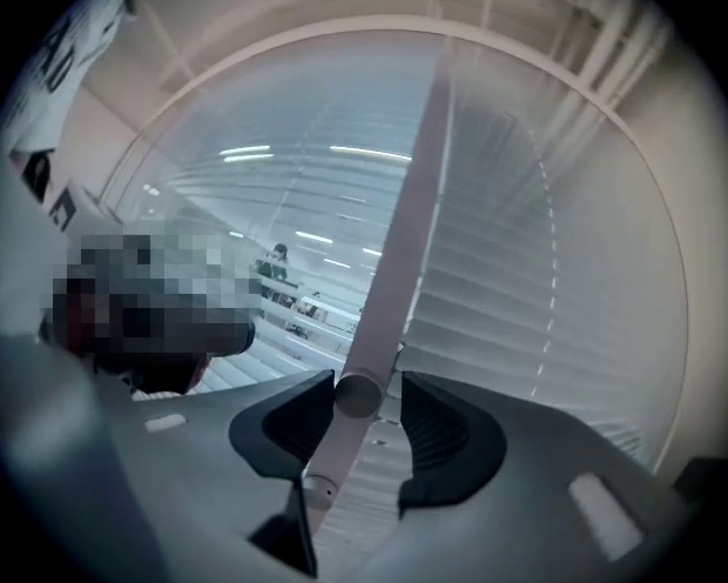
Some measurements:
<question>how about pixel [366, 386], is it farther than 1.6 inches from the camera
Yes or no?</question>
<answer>Yes</answer>
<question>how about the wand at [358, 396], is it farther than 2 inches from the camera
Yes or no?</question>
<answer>Yes</answer>
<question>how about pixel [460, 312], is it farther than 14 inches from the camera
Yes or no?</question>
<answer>No</answer>
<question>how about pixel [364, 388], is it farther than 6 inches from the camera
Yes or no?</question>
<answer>No</answer>
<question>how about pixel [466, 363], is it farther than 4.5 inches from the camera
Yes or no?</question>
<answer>Yes</answer>
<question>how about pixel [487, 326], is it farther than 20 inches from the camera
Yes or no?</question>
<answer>No</answer>
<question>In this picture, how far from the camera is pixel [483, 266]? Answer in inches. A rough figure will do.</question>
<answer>Around 6 inches</answer>
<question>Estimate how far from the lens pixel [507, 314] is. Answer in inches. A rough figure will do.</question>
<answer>Around 6 inches</answer>
